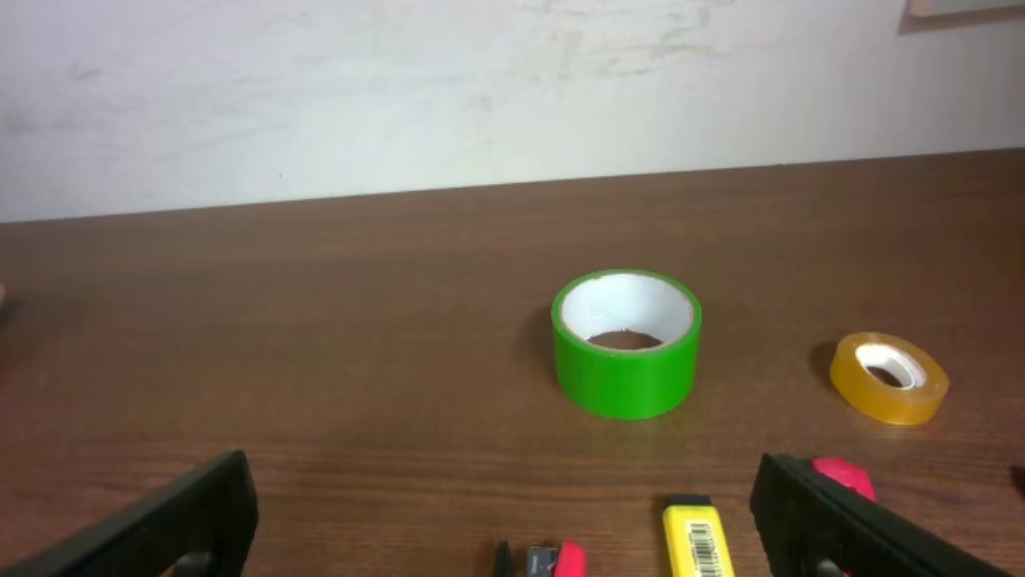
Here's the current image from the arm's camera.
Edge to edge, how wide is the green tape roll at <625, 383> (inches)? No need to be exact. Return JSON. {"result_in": 3}
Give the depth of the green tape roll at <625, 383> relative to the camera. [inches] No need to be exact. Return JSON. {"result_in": 12}
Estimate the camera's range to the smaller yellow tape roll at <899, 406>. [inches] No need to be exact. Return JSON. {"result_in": 11}
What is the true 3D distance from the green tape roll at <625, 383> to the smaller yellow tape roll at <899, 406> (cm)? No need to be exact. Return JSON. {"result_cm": 15}
